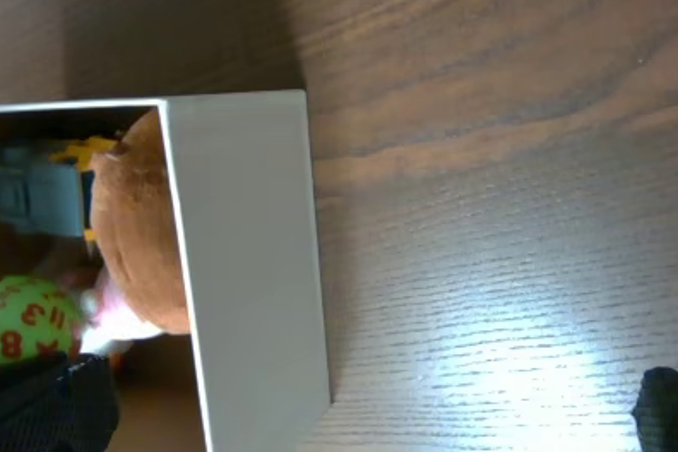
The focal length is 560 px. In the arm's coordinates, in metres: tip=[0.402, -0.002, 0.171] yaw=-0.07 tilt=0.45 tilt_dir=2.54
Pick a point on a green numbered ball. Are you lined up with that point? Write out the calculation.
Green numbered ball: at (12, 321)
Spot straight below the gripper: (523, 203)
Gap right in the picture ≈ -0.239 m
Gap up in the picture ≈ -0.066 m
Picture right, in the arm's axes = (cos(yaw), sin(yaw)) = (cos(-0.07), sin(-0.07)) = (0.998, -0.070)
Picture up, in the arm's axes = (-sin(yaw), cos(yaw)) = (0.070, 0.998)
Move = gap right × picture right + gap up × picture up = -0.239 × (0.998, -0.070) + (-0.066) × (0.070, 0.998) = (-0.243, -0.049) m
Target = tip + move = (0.402, -0.002) + (-0.243, -0.049) = (0.159, -0.051) m
Distance to move = √((-0.243)² + (-0.049)²) = 0.248 m
Lined up (within 0.02 m)? 0.248 ≥ 0.02, so no
